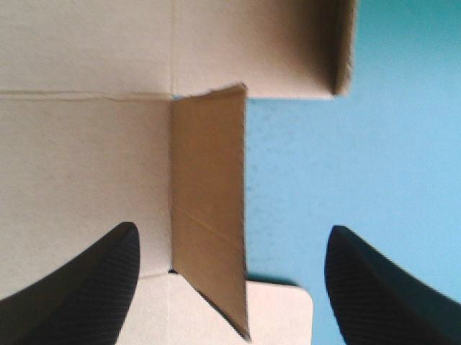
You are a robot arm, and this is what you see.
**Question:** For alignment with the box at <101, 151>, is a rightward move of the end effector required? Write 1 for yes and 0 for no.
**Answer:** 0

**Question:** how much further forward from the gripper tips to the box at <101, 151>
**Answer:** 6.7 centimeters from the fingertips.

